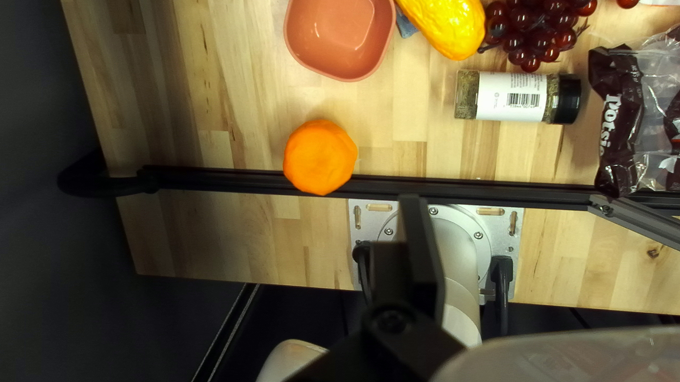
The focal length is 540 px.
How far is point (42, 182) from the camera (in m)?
0.58
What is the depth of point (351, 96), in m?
0.54
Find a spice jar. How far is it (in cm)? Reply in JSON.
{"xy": [499, 96], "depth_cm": 47.3}
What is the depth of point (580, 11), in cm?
43.7
